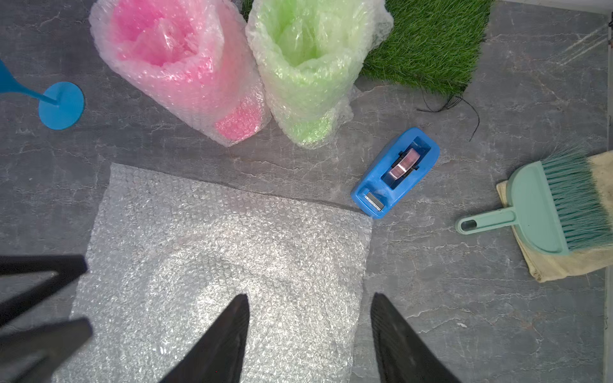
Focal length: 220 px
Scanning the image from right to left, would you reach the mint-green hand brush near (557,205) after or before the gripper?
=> before
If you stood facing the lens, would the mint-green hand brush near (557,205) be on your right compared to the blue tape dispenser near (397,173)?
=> no
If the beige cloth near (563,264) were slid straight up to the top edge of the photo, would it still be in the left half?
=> no
